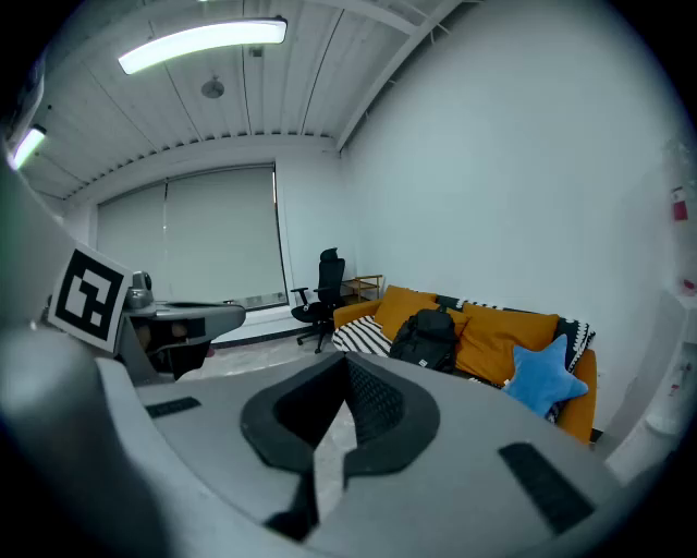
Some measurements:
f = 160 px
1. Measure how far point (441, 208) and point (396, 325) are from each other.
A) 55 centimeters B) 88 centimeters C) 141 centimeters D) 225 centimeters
B
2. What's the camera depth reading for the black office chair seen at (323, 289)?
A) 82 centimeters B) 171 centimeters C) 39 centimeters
B
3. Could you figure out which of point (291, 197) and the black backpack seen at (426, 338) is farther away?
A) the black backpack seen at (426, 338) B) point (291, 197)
B
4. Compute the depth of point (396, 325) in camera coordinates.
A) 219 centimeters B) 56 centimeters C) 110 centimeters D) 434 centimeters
C
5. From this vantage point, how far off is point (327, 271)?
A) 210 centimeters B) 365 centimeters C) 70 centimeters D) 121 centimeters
A
